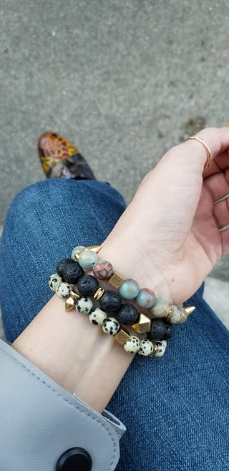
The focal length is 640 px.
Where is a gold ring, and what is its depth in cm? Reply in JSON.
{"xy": [205, 147], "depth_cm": 38.5}
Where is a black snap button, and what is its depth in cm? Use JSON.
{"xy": [74, 460], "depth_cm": 32.8}
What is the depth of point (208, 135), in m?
0.388
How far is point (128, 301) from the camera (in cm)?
35.7
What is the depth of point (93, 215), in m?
0.440
